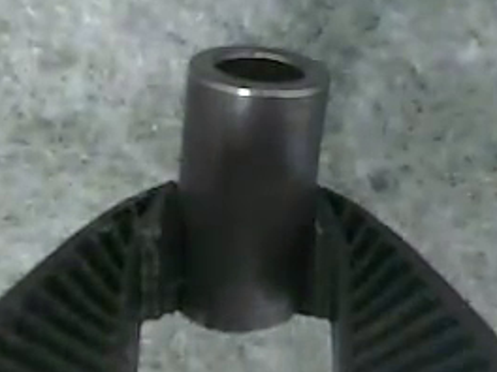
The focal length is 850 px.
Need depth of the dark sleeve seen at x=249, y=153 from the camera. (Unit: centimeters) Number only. 11.1
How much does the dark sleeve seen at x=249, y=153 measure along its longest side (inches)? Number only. 1.6
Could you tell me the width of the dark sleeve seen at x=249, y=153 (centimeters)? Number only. 2.0
